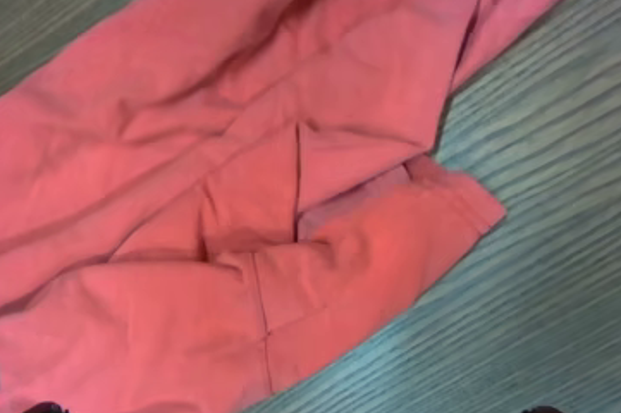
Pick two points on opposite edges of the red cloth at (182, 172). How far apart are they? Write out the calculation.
Physical span: about 25.8 cm
Edge pixels: (88, 33), (317, 370)
Span in the image = sqrt((317 - 88)^2 + (370 - 33)^2) = 407 px
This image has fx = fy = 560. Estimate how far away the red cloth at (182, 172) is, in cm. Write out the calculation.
Distance from the camera = focal length * physical span / span in the image = 560 * 25.8 / 407 = 35.5 cm
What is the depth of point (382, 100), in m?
0.323
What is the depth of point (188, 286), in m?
0.340
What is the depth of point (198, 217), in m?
0.347
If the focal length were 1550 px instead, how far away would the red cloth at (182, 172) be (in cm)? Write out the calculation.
Distance from the camera = focal length * physical span / span in the image = 1550 * 25.8 / 407 = 98.3 cm
